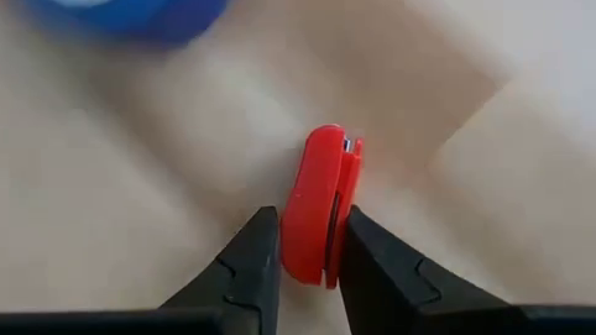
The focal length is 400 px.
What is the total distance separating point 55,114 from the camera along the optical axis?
0.405ft

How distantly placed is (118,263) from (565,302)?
12.6 centimetres

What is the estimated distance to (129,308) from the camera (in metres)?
0.123

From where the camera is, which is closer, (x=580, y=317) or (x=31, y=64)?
(x=580, y=317)

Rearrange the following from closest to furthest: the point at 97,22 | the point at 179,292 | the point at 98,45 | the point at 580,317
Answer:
the point at 580,317 < the point at 179,292 < the point at 97,22 < the point at 98,45

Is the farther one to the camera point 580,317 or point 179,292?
point 179,292

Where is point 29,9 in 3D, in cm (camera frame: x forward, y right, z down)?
(12.3, -8.8, -5.2)

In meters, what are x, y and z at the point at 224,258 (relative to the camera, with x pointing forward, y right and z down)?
(0.074, -0.014, 0.017)

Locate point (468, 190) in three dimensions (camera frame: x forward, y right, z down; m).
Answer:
(0.108, 0.044, 0.006)

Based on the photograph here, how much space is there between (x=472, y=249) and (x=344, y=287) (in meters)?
0.039

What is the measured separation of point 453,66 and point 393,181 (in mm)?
34

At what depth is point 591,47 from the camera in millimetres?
102

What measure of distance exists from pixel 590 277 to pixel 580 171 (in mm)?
27

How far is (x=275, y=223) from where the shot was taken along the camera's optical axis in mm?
94

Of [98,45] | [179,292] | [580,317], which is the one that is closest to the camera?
[580,317]

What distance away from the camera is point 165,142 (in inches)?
4.68

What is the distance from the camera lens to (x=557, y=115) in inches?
4.10

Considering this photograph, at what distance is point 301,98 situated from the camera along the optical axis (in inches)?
4.43

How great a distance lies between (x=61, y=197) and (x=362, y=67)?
0.102m

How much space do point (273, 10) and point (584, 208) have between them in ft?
0.316

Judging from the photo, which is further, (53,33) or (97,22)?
(53,33)

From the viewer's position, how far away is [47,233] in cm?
12.6

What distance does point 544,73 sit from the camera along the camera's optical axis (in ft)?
0.341
